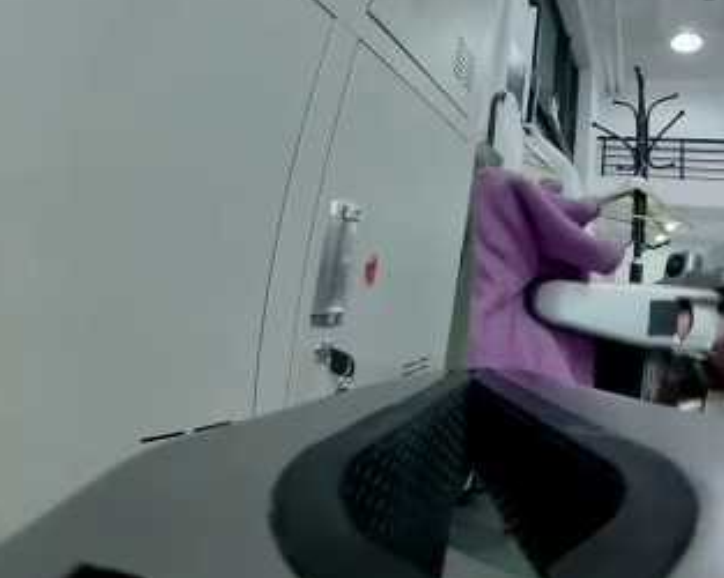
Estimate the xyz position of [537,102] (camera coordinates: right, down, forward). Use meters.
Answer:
(1.735, -1.882, 2.886)

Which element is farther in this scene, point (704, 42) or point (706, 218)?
point (706, 218)

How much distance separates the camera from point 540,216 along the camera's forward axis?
0.478 feet

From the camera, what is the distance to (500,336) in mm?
164

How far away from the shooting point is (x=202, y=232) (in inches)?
8.69

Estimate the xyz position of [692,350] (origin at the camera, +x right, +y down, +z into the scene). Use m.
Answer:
(0.163, 0.043, 0.131)

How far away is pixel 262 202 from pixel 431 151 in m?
0.239

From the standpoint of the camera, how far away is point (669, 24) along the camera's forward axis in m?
2.801

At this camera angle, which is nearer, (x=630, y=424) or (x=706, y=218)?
(x=630, y=424)

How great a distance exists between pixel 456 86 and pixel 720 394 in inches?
17.84

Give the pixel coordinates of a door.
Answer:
(77,216)

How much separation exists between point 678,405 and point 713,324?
0.051m

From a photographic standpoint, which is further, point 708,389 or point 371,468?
point 708,389

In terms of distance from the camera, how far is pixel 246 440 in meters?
0.085

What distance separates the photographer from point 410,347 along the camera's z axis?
44.7 centimetres

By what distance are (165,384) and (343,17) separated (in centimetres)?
30.4

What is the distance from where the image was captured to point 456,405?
0.336 ft

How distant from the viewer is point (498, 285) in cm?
16.0
